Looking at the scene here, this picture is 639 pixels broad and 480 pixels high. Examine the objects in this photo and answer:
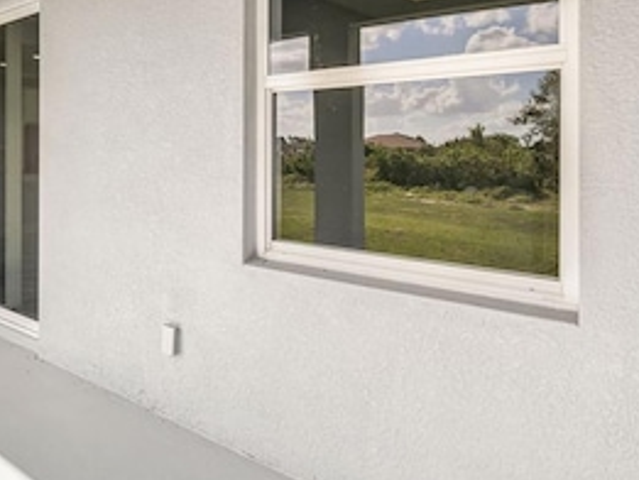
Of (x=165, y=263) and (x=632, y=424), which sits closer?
(x=632, y=424)

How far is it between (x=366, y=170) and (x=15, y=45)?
3060 mm

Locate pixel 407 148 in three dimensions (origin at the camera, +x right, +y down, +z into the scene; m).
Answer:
(0.32, -0.37, 2.13)

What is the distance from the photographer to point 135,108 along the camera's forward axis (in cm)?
275

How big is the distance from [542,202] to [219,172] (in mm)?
1319

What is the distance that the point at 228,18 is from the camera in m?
2.32

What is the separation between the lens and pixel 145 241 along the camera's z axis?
2.81 meters

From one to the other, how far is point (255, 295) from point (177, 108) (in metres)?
0.95

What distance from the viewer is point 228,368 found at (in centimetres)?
253

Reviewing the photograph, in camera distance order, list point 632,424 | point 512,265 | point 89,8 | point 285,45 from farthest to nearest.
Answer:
point 89,8 → point 285,45 → point 512,265 → point 632,424

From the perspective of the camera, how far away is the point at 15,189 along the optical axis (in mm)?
4007

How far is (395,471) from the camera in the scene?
2.11m

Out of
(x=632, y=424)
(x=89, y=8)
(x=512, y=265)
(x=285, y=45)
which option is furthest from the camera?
(x=89, y=8)

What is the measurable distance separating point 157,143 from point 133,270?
2.24 ft

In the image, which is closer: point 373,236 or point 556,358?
point 556,358

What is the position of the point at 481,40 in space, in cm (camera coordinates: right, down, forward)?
(53, -68, 185)

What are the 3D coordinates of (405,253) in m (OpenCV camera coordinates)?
(0.31, 0.03, 2.16)

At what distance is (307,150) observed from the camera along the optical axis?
93.8 inches

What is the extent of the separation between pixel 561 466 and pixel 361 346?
70 centimetres

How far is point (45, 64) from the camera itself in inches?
127

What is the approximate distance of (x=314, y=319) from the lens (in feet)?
7.33

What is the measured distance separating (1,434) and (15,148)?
2.19m

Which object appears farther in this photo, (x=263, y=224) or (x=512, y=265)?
(x=263, y=224)
